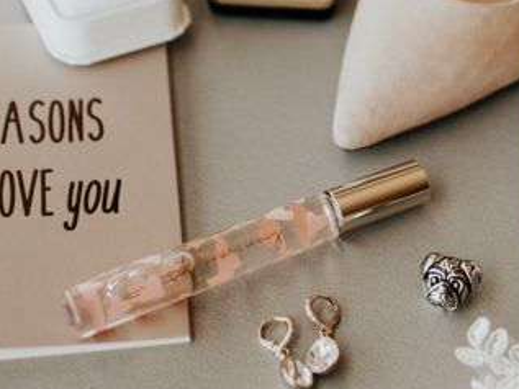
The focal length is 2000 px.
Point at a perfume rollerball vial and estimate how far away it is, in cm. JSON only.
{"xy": [241, 249], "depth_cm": 60.3}
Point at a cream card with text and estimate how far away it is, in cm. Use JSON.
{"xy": [15, 193], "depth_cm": 61.5}
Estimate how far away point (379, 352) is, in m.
0.588
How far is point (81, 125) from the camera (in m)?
0.635
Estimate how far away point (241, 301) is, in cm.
59.9
